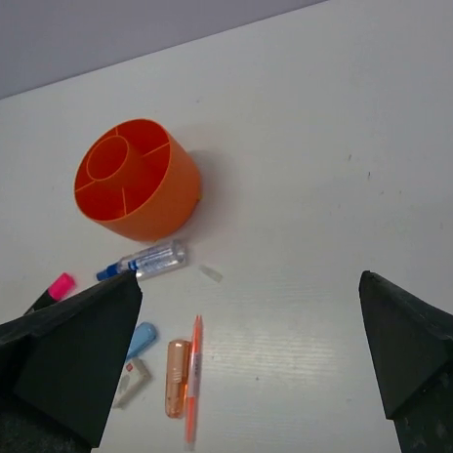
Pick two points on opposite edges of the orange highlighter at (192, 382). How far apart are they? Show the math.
Physical size ≈ 14.6 cm
Endpoints: (187, 449), (199, 315)
Size in pixels = √((199 - 187)² + (449 - 315)²) = 135 px
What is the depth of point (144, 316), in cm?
49.6
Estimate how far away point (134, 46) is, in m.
0.70
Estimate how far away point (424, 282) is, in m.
0.39
